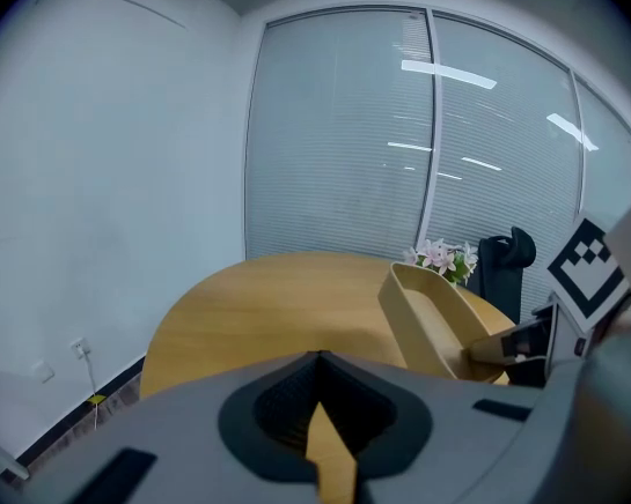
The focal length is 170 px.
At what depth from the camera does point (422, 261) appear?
1.510 ft

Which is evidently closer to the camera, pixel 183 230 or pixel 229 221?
pixel 183 230

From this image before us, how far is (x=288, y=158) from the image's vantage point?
91.1cm

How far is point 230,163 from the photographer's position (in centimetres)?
94.1

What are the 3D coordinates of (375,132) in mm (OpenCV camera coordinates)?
(290, -592, 753)

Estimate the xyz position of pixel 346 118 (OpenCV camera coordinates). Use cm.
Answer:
(15.5, -68.0, 77.4)

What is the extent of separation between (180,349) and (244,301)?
0.18 meters

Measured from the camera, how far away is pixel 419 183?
0.75m

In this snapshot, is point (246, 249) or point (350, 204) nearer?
point (350, 204)

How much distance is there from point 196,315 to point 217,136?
1.00m

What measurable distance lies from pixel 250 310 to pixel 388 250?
2.472 ft

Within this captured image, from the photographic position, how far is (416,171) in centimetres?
74.6

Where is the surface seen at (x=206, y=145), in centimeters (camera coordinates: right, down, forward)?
(-58.7, -59.8, 79.8)

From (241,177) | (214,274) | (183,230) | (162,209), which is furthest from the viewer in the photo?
(241,177)

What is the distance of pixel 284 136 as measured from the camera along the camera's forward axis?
88.5 cm

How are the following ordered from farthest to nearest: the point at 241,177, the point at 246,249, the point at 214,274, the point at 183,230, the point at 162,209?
the point at 246,249, the point at 241,177, the point at 183,230, the point at 162,209, the point at 214,274

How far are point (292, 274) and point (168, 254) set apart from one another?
2.392ft

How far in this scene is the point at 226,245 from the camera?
3.380ft

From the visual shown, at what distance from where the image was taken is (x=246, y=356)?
0.23 meters

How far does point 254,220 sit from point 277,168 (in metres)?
0.35

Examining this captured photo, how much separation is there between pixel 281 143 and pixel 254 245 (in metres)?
0.64

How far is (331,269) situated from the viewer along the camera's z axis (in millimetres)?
623
